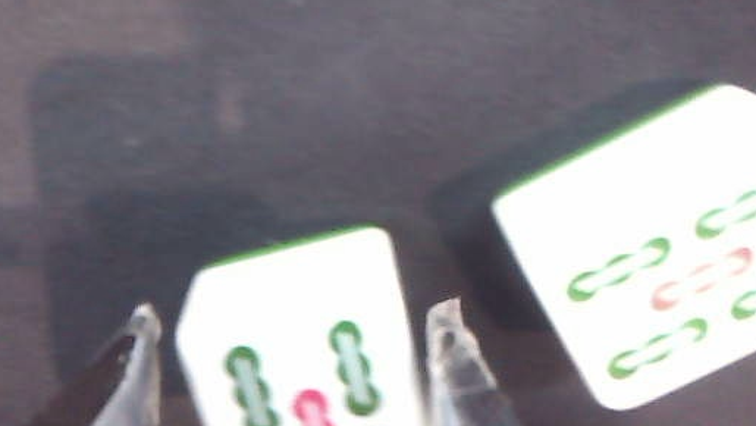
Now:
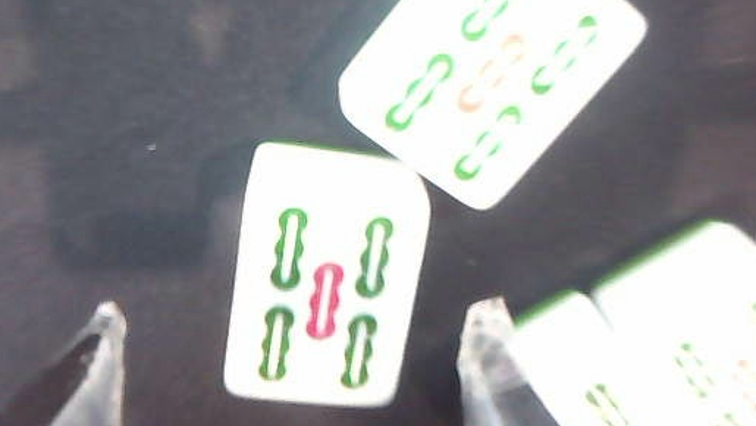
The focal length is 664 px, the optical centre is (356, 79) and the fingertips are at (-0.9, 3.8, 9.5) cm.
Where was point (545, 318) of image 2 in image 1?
out of view
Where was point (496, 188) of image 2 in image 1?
[637, 396]
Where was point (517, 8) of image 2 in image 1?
out of view
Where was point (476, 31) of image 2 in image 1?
[710, 229]
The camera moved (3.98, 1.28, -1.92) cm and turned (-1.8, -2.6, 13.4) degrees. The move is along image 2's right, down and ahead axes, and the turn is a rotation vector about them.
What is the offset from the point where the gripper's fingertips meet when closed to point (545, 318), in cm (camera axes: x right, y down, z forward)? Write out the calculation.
In image 1: out of view, so can't triangulate
Depth by eye ≈ 14.7 cm
Right of the camera = (x - centre x) * depth / focal length = (545 - 356) * 14.7 / 664 = 4.2 cm
Down from the camera = (y - centre y) * depth / focal length = (318 - 79) * 14.7 / 664 = 5.3 cm
Offset = (right, down, depth) - fingertips = (4.2, 5.3, 14.7) - (-0.9, 3.8, 9.5) = (5.1, 1.5, 5.2) cm
Would the fingertips close on that exact spot? no
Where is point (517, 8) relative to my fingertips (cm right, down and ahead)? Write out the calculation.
In image 1: out of view, so can't triangulate
Depth by eye ≈ 11.7 cm
Right of the camera = (x - centre x) * depth / focal length = (517 - 356) * 11.7 / 664 = 2.8 cm
Down from the camera = (y - centre y) * depth / focal length = (8 - 79) * 11.7 / 664 = -1.3 cm
Offset = (right, down, depth) - fingertips = (2.8, -1.3, 11.7) - (-0.9, 3.8, 9.5) = (3.7, -5.1, 2.2) cm
Would the fingertips close on that exact spot? no
